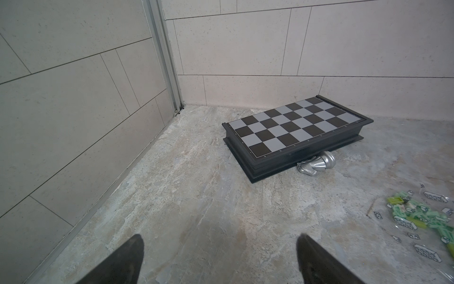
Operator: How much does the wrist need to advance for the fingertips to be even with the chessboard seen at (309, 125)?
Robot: Something like 8.6 in.
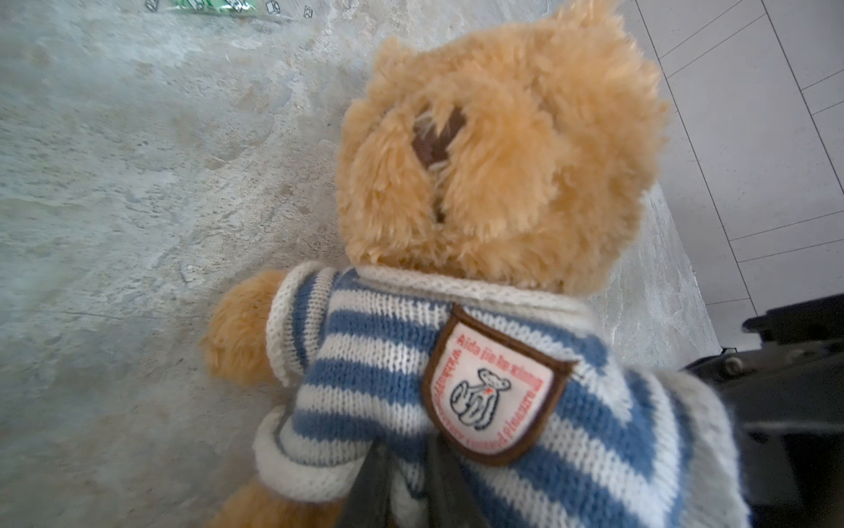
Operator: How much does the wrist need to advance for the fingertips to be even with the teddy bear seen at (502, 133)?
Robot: Something like 1.1 in.
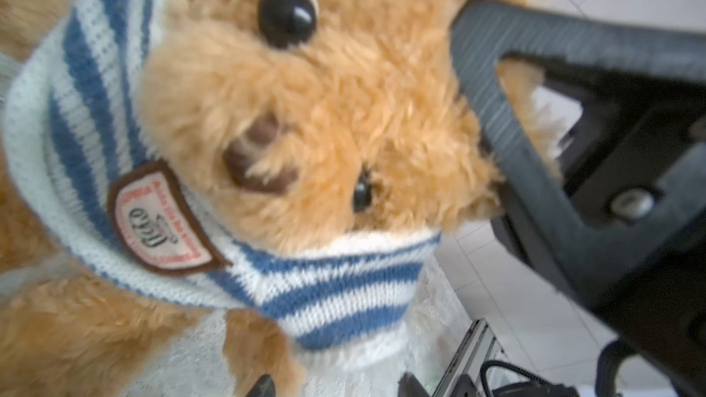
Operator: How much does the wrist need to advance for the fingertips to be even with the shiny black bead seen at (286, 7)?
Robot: Something like 0.5 in.
